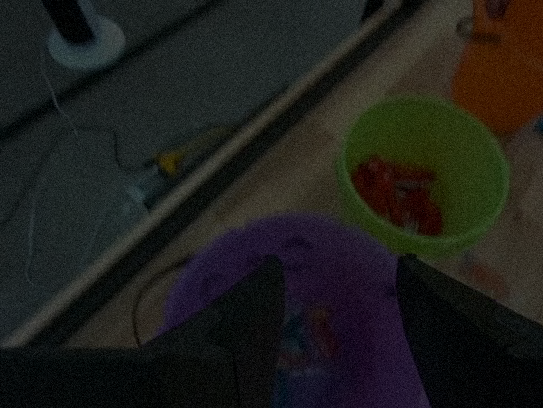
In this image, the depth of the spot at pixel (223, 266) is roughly 11 in.
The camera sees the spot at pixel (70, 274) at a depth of 48 in.
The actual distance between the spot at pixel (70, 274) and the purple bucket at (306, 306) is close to 44 in.
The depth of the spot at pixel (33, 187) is 53 in.
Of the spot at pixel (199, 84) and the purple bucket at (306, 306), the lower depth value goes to the purple bucket at (306, 306).
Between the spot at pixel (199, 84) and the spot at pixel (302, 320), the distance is 55 in.
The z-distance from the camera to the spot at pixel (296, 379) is 13 in.
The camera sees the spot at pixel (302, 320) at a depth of 14 in.
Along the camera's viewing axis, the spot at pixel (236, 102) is 59 in out.
